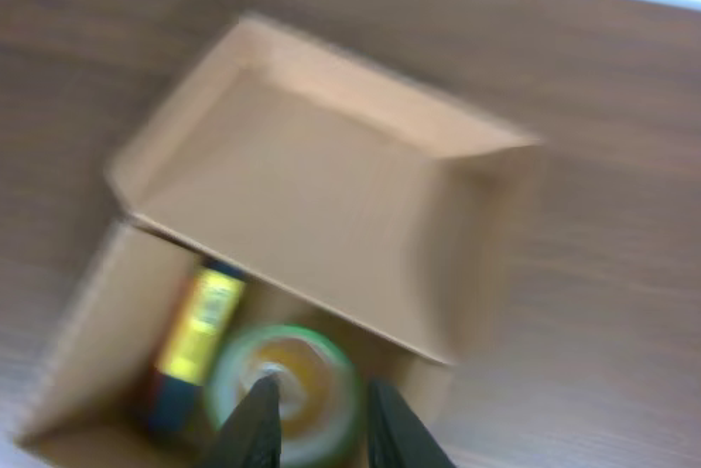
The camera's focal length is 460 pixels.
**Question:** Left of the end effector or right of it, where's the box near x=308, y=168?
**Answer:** left

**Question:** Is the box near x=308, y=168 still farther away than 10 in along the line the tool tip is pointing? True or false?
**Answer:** false

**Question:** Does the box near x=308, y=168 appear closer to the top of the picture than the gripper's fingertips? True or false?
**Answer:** true

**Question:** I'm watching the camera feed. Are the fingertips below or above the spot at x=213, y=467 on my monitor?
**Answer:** above

